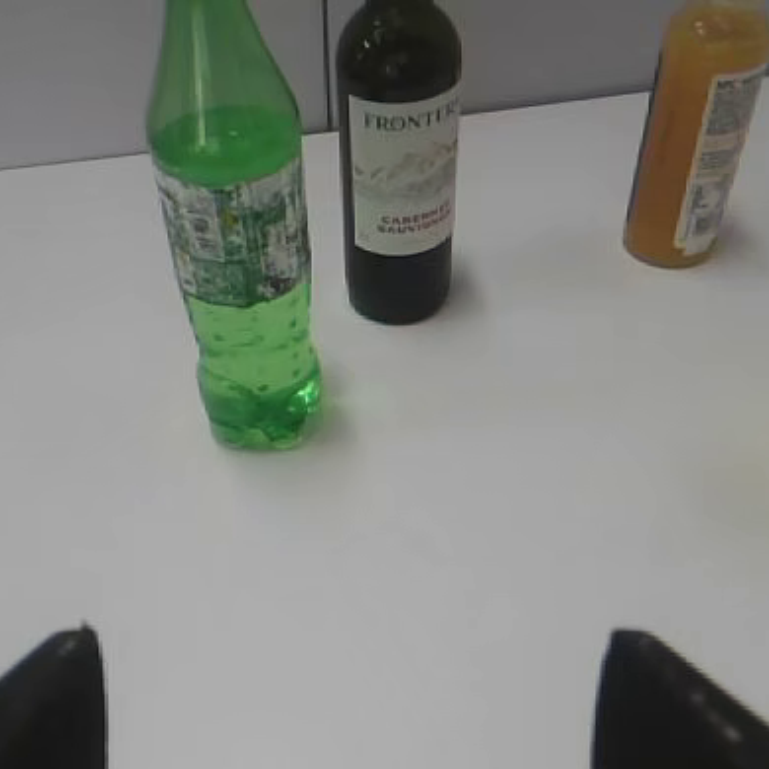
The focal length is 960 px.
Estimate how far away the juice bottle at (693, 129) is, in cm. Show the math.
Real span: about 5.3 cm
Edge pixels: (649, 118), (744, 142)
Span in pixels = sqrt((744 - 649)^2 + (142 - 118)^2) = 98 px
Depth = focal length * real span / span in pixels = 960 * 5.3 / 98 = 51.9 cm
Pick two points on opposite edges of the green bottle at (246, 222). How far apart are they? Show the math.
Real span: about 5.9 cm
Edge pixels: (167, 229), (307, 218)
Span in pixels = sqrt((307 - 167)^2 + (229 - 218)^2) = 140 px
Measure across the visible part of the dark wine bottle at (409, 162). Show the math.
Real span: about 5.7 cm
Edge pixels: (342, 162), (454, 162)
Span in pixels = 454 - 342 = 112 px
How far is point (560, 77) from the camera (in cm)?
73.3
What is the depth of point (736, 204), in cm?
64.4
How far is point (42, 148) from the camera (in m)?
0.708
